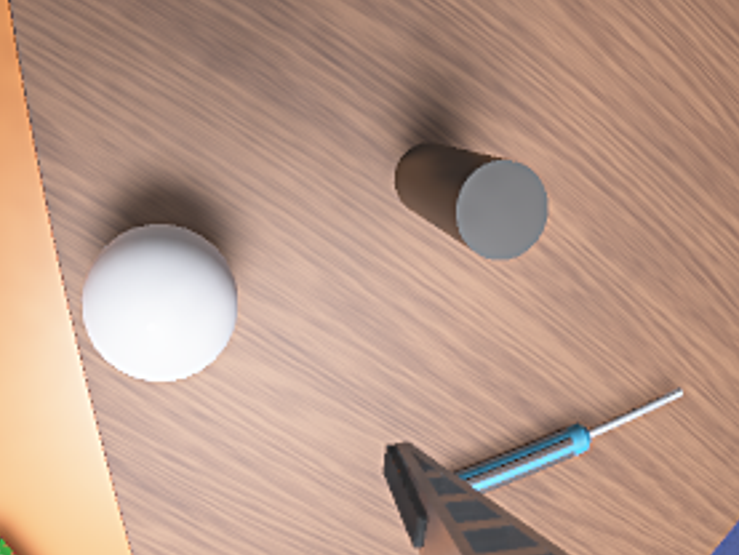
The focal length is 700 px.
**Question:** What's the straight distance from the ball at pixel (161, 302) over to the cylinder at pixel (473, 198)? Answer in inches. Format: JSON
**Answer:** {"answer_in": 4.0}

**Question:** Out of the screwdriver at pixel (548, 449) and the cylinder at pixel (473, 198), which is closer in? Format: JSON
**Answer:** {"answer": "cylinder"}

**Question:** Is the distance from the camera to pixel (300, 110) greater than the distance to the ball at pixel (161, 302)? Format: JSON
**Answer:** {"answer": true}

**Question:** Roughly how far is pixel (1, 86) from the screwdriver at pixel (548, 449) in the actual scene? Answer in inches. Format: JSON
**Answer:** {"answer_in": 11.0}

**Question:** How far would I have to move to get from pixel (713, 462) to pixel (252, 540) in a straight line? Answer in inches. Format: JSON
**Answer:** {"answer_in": 9.7}

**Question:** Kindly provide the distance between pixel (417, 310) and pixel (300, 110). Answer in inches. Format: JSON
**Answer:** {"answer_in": 3.7}

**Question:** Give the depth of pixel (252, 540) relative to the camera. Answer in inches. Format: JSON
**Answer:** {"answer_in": 12.1}

